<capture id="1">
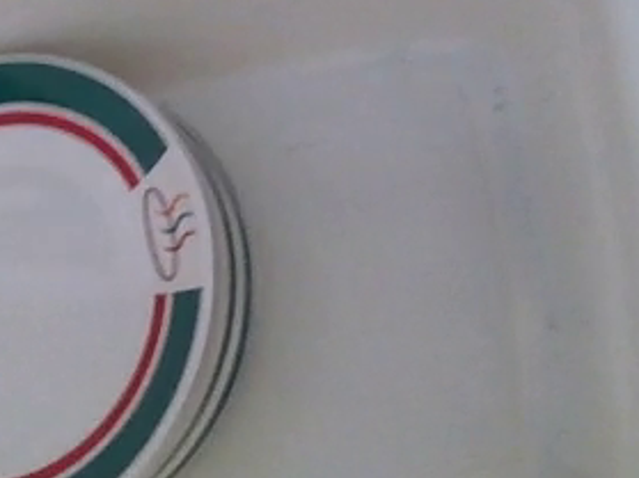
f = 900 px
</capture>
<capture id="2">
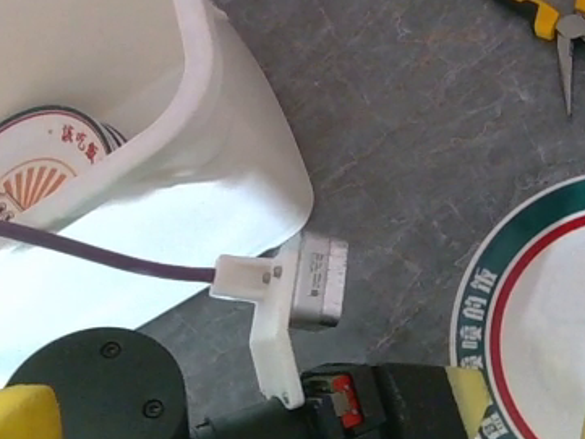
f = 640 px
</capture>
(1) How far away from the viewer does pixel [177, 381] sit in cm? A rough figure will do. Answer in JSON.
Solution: {"value_cm": 21}
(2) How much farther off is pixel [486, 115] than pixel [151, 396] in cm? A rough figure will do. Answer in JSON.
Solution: {"value_cm": 19}
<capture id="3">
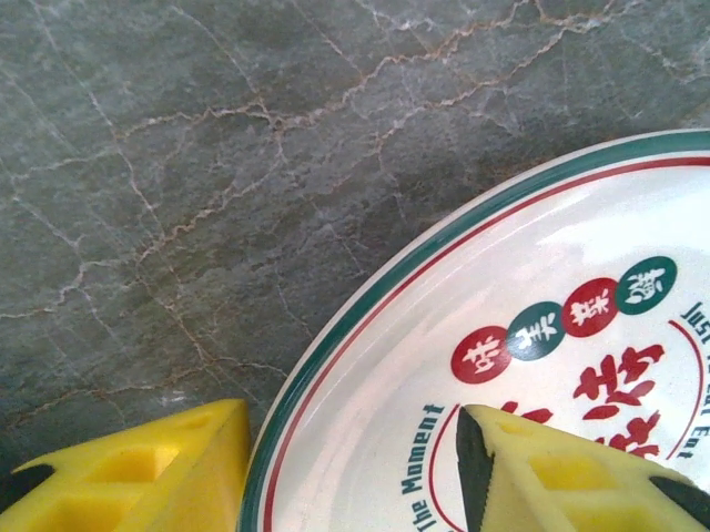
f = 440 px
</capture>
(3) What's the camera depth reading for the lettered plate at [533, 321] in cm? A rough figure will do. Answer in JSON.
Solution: {"value_cm": 10}
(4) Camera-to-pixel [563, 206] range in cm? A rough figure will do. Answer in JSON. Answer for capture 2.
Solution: {"value_cm": 35}
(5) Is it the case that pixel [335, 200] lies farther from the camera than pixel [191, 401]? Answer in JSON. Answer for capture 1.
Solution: {"value": true}
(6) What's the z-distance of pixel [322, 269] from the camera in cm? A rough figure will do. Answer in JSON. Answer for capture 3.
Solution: {"value_cm": 9}
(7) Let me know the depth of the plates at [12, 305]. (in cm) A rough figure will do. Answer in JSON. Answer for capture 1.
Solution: {"value_cm": 33}
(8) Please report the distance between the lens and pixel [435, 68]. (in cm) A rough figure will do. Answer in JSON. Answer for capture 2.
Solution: {"value_cm": 42}
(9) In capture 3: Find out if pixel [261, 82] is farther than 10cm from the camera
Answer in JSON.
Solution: {"value": false}
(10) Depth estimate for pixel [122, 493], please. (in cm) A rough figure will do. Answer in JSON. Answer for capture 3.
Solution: {"value_cm": 6}
